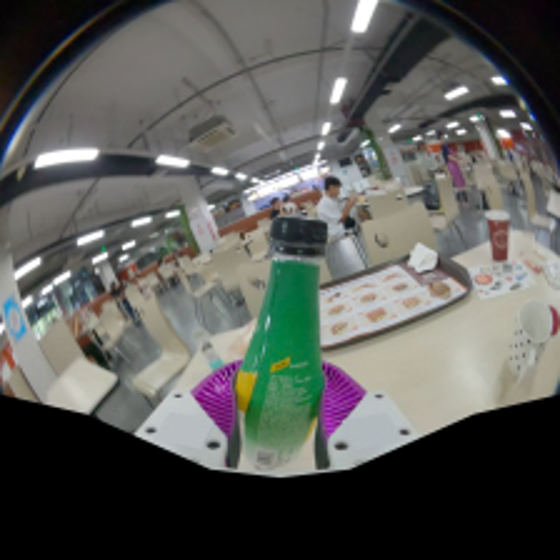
Which of point x=168, y=158 and point x=308, y=121 is at the greater distance from the camera? Return JSON.
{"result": "point x=308, y=121"}
distance from point x=413, y=393 to point x=146, y=128 (meters)? Return JSON.
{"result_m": 4.80}
Which of the two, point x=146, y=128 or point x=373, y=166, is further from the camera? Return JSON.
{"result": "point x=373, y=166"}
At what distance from the camera does point x=281, y=141 appear (meters)? Return JSON.
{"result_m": 6.17}
Work out how far point x=303, y=126 is from the camera's viewpoint. (in meters) Return JSON.
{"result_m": 5.60}
Could you work out the distance between point x=373, y=166 and point x=303, y=126 (meters)? Return JSON.
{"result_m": 2.54}
